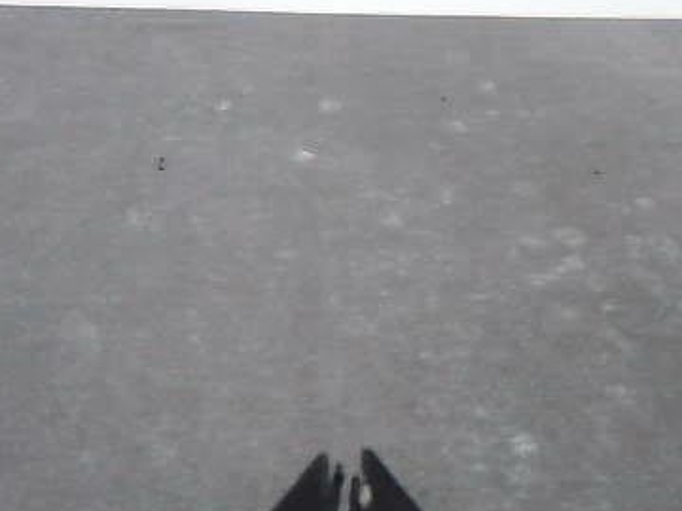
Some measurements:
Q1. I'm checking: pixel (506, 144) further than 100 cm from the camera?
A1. Nope.

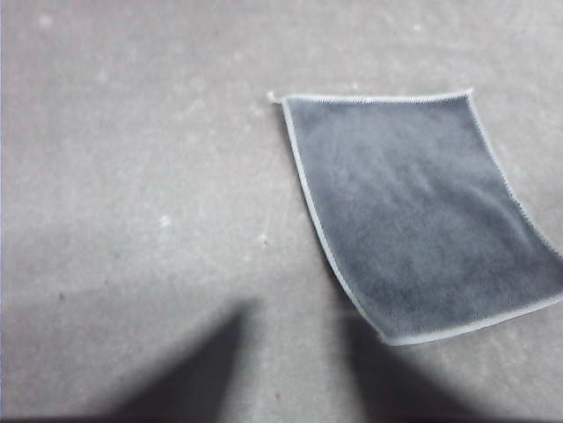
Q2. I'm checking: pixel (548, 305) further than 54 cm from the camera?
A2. Nope.

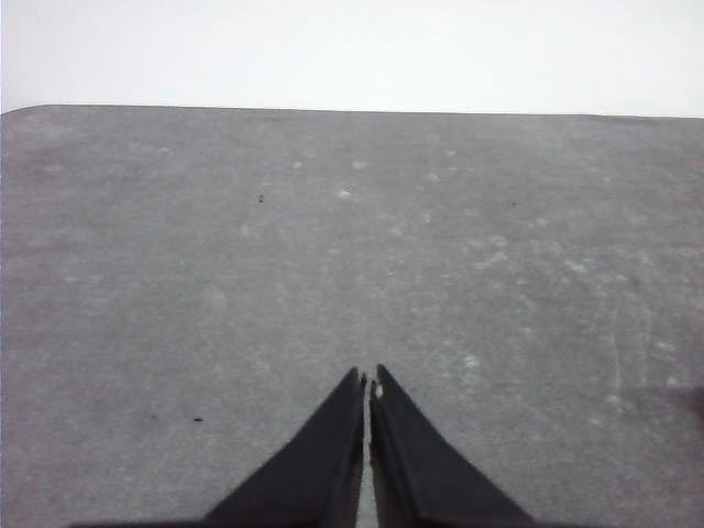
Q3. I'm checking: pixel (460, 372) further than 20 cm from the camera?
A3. Yep.

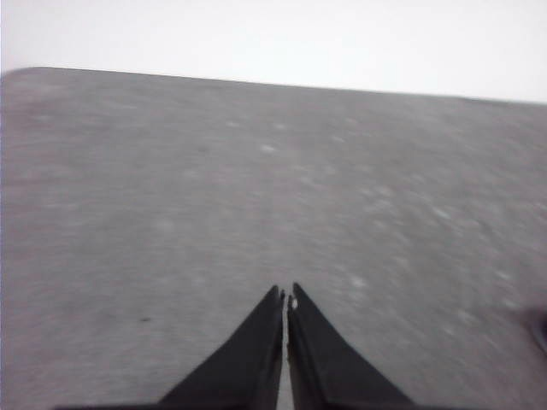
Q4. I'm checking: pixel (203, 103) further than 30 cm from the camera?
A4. Yep.

